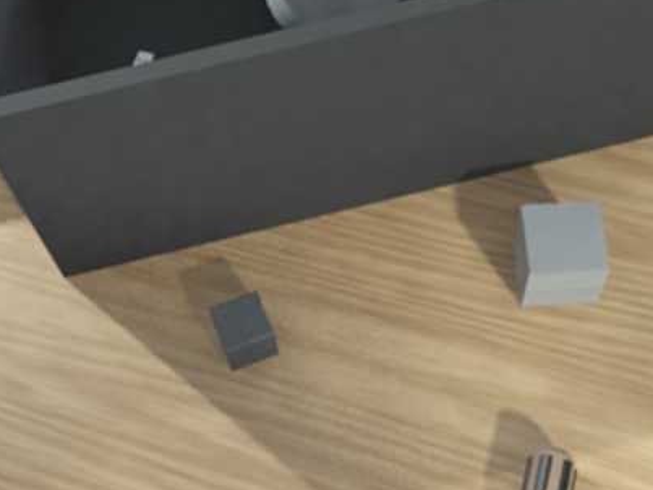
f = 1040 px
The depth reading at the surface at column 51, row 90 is 373 millimetres.
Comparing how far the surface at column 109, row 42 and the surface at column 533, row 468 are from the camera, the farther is the surface at column 109, row 42.
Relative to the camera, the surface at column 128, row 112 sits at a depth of 385 millimetres.
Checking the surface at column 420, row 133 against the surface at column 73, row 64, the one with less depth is the surface at column 420, row 133.
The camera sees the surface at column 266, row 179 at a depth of 444 millimetres.
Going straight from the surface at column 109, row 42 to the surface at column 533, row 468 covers 300 millimetres.
